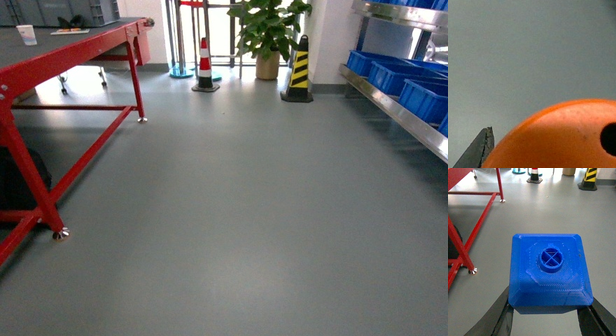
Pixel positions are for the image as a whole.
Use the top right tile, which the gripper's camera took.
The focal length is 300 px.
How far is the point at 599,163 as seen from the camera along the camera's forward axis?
3.02 inches

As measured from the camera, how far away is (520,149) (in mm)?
77

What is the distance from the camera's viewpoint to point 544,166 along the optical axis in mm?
76

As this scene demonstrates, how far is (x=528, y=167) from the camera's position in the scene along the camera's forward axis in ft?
0.25

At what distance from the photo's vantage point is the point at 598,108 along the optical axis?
0.252 feet

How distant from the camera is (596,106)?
7.7 cm

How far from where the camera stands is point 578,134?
77 millimetres

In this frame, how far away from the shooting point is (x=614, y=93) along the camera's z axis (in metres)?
1.56

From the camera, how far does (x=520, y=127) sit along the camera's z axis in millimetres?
80
